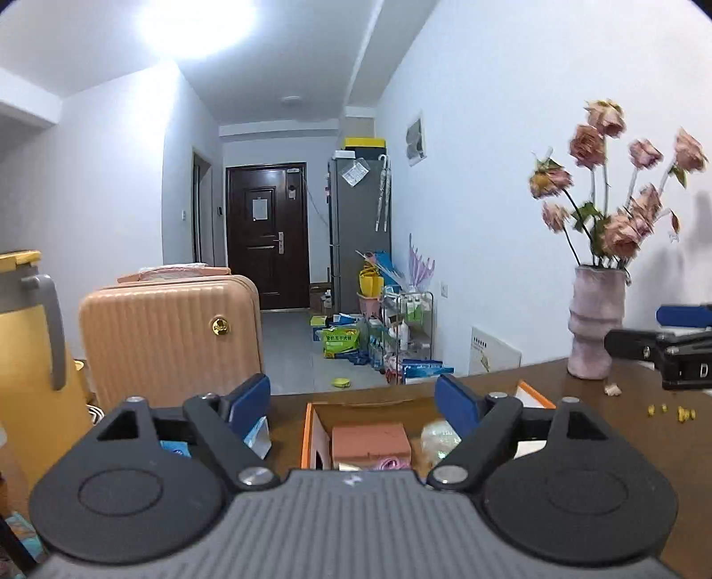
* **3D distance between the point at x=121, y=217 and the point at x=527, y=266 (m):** 2.8
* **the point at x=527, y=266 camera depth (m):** 1.1
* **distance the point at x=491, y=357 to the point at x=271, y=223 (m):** 3.8
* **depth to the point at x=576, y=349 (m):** 0.6
